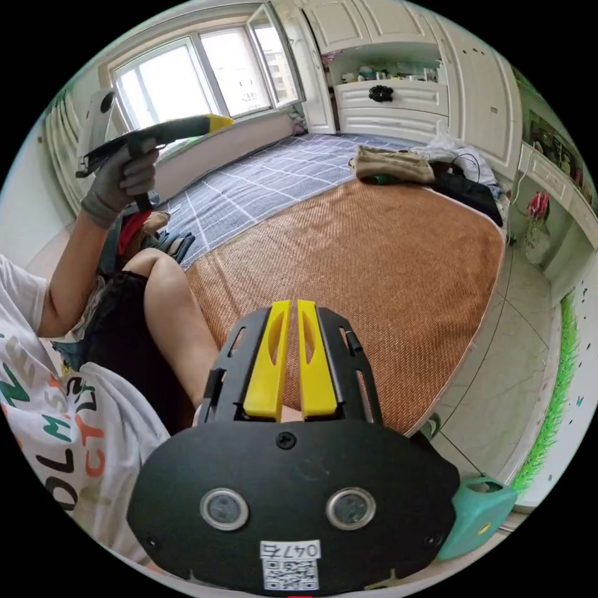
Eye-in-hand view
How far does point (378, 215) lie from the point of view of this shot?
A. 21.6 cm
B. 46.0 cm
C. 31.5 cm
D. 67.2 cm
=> B.
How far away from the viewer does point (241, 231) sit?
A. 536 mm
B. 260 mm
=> A.
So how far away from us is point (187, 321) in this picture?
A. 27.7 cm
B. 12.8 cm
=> A.
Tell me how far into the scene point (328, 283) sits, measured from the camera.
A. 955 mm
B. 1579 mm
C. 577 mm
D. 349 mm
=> D.
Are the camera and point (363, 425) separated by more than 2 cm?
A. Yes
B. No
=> A.
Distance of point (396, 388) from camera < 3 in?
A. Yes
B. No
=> B.
